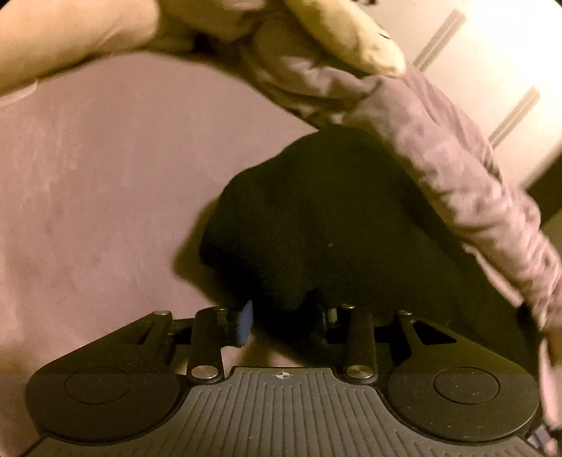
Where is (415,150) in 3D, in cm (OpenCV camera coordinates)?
(22.0, -13.3, 37.5)

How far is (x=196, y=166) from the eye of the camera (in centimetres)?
23.3

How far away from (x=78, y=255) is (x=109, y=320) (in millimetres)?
50

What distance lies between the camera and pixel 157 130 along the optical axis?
23.6 centimetres

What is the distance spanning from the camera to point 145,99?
254 mm

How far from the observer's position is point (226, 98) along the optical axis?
33.4 cm

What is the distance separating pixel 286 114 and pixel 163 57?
236 mm

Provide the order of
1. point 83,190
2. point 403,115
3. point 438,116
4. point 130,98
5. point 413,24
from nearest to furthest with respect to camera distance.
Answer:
1. point 83,190
2. point 130,98
3. point 403,115
4. point 438,116
5. point 413,24

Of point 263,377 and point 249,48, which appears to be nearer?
point 263,377

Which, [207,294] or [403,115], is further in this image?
[403,115]

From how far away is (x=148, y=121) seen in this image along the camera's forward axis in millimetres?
236

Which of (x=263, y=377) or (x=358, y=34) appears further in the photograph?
(x=358, y=34)

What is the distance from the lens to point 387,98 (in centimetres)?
35.4

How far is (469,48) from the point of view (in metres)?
1.130

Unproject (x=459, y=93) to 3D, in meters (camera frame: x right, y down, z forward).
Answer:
(1.292, -1.000, 1.371)

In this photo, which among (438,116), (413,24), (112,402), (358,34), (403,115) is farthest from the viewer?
(413,24)

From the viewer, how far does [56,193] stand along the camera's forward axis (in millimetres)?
145

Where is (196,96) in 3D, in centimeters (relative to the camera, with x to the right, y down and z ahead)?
(-11.2, -17.9, 30.3)

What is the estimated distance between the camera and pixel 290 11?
1.009 ft

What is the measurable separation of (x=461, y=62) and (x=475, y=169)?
1627mm

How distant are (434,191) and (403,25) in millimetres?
1768

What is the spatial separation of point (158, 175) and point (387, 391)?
220mm
